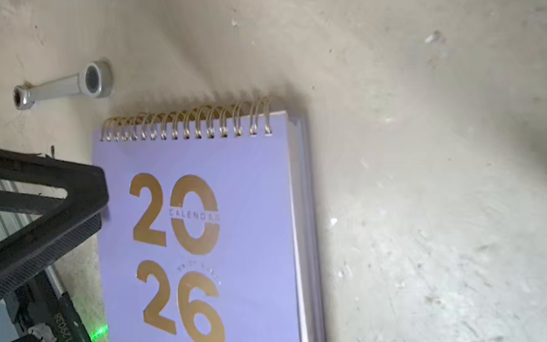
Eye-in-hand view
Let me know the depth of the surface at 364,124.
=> Around 0.167 meters
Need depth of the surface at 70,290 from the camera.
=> Around 0.341 meters
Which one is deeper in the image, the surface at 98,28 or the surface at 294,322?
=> The surface at 98,28
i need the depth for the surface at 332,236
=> Around 0.184 meters
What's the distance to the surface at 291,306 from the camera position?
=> Around 0.186 meters
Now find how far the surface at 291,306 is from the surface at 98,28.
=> Around 0.201 meters
